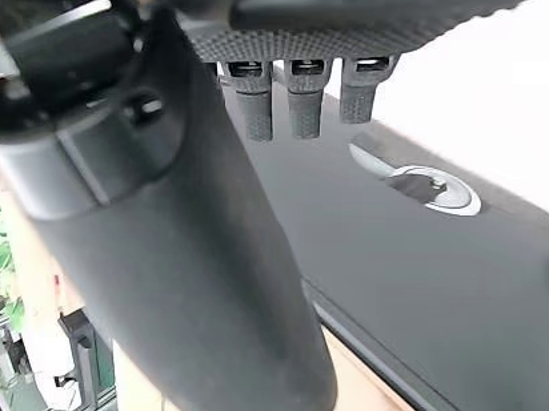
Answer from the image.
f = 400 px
Camera-to-spot at pixel (125,289) range, in meters? Answer in JSON.
=> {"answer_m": 0.064}
Find the depth of the spot at pixel (123,264). Give it in meters. Answer in JSON.
=> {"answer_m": 0.061}
what is distance of the spot at pixel (497,225) to the camera
Give it in meters. Answer in JSON.
=> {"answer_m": 0.584}
quick q: the spot at pixel (387,128) under 0.5 meters from the cam? Answer in JSON.
=> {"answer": false}
Next: the spot at pixel (200,339) or the spot at pixel (311,402), which is closer to the camera? Answer in JSON.
=> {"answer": "spot at pixel (200,339)"}
